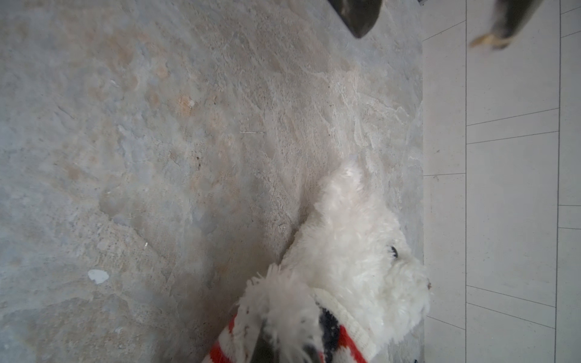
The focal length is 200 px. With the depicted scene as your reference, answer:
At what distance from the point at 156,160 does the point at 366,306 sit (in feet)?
0.541

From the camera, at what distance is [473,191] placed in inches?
17.47

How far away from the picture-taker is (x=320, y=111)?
0.772 feet

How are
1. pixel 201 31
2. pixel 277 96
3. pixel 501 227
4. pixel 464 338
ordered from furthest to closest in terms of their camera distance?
1. pixel 464 338
2. pixel 501 227
3. pixel 277 96
4. pixel 201 31

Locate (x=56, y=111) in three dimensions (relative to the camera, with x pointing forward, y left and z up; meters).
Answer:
(0.103, 0.112, 0.040)

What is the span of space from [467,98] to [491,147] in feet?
0.358

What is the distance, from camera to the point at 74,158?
0.352ft

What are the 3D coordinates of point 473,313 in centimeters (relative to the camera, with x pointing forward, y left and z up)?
(45.3, -43.1, -24.4)

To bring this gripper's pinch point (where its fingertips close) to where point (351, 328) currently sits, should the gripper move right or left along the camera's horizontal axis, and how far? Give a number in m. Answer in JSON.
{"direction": "right", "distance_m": 0.044}

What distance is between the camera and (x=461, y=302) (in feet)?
1.532

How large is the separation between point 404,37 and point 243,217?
46.7cm

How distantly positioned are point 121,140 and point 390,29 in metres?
0.441

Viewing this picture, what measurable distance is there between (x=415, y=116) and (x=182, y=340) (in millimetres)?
531

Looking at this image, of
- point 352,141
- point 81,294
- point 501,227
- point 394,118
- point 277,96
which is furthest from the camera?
point 501,227

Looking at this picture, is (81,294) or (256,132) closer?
(81,294)

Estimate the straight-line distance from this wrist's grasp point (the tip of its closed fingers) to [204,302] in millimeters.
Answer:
83

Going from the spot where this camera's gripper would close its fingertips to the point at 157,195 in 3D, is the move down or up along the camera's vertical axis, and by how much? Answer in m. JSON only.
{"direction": "up", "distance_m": 0.050}

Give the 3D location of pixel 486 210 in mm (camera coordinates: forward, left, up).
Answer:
(429, -435, -29)

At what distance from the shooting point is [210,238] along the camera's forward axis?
6.06 inches

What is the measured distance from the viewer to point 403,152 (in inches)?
15.69

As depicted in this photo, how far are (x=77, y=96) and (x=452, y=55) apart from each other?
650 millimetres

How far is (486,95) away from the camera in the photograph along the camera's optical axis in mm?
423

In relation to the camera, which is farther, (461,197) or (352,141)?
(461,197)

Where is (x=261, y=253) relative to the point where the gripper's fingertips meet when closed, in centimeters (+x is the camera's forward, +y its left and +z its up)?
(9.0, 1.5, 0.2)

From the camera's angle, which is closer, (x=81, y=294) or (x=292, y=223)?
(x=81, y=294)

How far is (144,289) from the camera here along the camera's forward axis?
12.7 cm

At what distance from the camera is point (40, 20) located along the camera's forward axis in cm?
10.0
